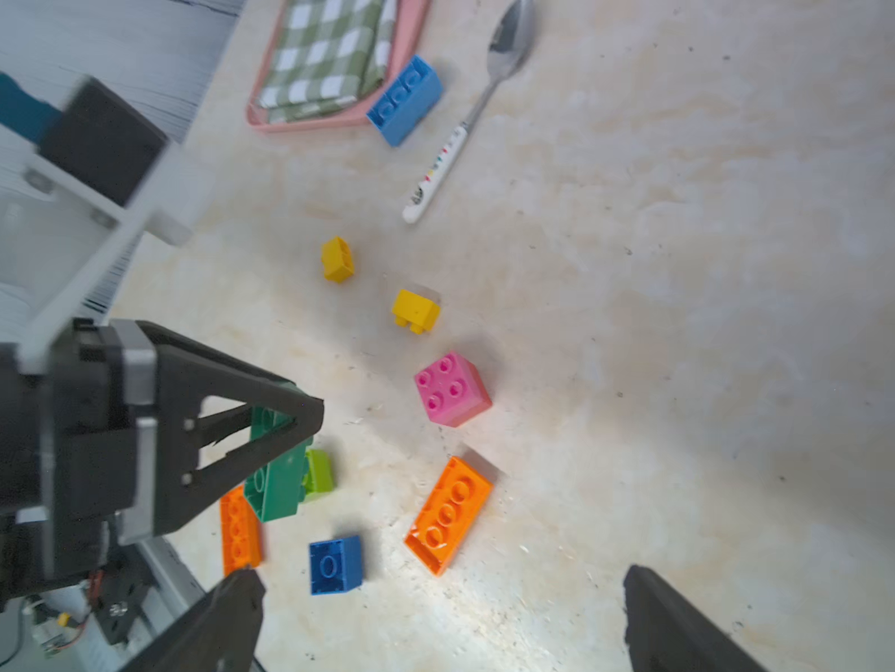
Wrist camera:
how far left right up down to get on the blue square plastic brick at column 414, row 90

2.7 centimeters left, then 13.4 centimeters up.

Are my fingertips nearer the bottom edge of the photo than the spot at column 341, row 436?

Yes.

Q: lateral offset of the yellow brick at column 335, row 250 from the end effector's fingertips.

9.5 centimeters left.

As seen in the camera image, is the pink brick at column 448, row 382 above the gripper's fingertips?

Yes.

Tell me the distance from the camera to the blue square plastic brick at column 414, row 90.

About 31.5 centimeters.

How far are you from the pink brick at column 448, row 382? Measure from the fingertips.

About 14.2 centimeters.

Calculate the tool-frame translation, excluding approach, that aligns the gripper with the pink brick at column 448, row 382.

0.2 centimeters right, then 2.7 centimeters down.

